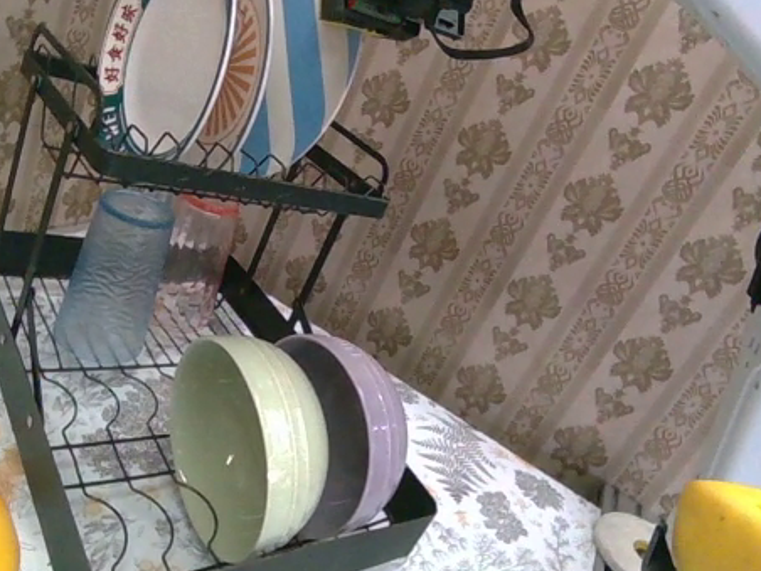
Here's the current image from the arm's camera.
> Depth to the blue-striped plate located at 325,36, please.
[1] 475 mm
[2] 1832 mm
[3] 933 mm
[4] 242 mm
[1] 475 mm
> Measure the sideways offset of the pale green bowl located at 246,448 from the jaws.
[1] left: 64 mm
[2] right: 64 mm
[1] left: 64 mm
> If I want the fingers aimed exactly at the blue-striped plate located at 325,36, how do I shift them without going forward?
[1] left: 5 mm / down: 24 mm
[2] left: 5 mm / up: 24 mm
[2] left: 5 mm / up: 24 mm
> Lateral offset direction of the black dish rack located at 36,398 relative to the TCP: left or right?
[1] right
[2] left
[2] left
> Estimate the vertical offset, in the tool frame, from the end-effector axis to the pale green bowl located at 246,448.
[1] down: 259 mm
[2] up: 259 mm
[1] down: 259 mm
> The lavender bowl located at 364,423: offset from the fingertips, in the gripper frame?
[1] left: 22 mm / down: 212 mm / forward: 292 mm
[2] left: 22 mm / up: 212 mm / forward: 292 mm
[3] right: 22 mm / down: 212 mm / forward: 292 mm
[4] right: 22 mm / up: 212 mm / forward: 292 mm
[3] right: 22 mm / down: 212 mm / forward: 292 mm
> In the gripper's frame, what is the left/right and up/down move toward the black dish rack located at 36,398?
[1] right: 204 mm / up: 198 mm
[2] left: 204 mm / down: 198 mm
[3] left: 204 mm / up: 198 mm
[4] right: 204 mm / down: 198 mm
[2] left: 204 mm / down: 198 mm
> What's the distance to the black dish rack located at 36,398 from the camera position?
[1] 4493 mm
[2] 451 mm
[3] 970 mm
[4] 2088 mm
[2] 451 mm
